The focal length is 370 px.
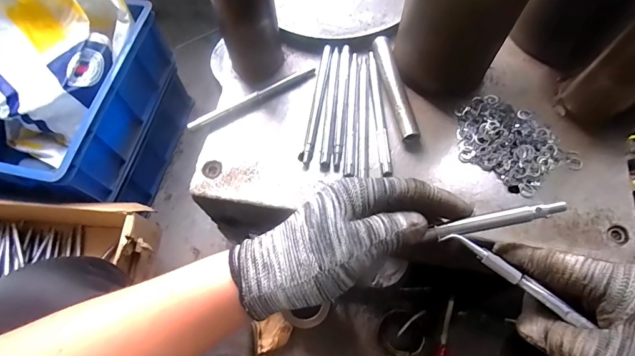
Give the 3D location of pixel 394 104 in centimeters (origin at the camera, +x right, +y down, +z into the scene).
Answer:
(8.6, -8.2, 41.0)

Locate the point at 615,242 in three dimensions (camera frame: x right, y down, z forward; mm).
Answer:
(295, 64, 362)

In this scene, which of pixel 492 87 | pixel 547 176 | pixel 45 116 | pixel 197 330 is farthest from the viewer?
pixel 45 116

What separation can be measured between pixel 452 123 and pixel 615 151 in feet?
0.571

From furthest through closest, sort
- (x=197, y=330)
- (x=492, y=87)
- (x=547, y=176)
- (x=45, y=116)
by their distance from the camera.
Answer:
1. (x=45, y=116)
2. (x=492, y=87)
3. (x=547, y=176)
4. (x=197, y=330)

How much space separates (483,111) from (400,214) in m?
0.229

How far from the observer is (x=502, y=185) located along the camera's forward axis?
386 mm

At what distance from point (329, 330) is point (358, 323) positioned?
2.29 inches

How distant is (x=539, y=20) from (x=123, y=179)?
737 millimetres

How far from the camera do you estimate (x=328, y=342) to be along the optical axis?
28.69 inches

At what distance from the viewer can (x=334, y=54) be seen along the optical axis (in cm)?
45.0

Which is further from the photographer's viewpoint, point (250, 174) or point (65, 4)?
point (65, 4)

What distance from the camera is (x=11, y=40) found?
66.1 cm

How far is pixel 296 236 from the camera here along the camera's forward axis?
24.4 centimetres

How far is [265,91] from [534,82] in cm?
32.3

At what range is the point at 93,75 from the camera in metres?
0.691

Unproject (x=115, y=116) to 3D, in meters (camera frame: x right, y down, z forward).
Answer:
(-0.374, -0.113, 0.680)

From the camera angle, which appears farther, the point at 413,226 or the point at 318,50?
the point at 318,50

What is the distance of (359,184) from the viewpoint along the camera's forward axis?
0.838 feet

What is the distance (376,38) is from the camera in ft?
1.462

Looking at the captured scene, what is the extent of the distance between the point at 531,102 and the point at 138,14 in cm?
71.0

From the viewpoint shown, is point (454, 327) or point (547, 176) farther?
point (454, 327)

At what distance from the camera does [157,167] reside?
86.7cm
